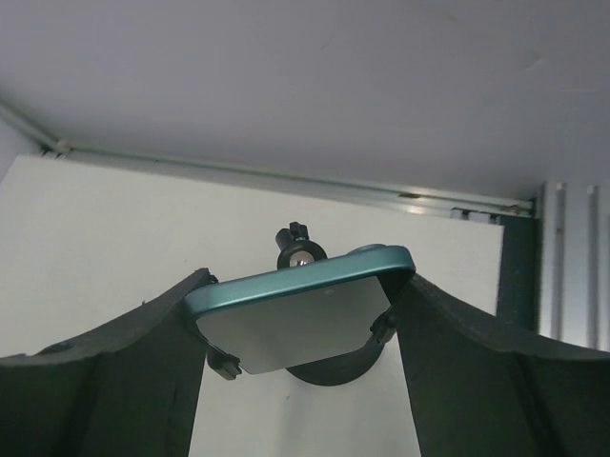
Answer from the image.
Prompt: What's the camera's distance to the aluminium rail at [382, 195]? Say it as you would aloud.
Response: Forty-four centimetres

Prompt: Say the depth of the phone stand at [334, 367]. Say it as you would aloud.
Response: Thirty-four centimetres

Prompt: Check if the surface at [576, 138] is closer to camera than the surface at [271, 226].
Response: Yes

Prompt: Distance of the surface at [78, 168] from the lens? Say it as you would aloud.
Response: Fifty-four centimetres

